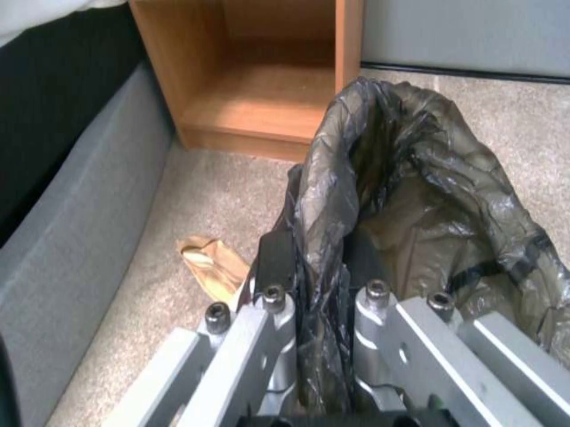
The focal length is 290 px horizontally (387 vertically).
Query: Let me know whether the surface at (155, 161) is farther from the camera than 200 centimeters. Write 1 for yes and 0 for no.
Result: 0
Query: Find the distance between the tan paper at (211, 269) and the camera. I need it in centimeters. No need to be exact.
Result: 53 centimeters.
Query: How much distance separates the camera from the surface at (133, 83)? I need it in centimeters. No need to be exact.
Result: 61 centimeters.
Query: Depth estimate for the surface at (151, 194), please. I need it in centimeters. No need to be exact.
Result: 67 centimeters.
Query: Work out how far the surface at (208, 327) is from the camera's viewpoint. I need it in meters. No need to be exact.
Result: 0.10 meters.
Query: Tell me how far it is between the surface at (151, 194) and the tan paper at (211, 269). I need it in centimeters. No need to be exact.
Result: 25 centimeters.
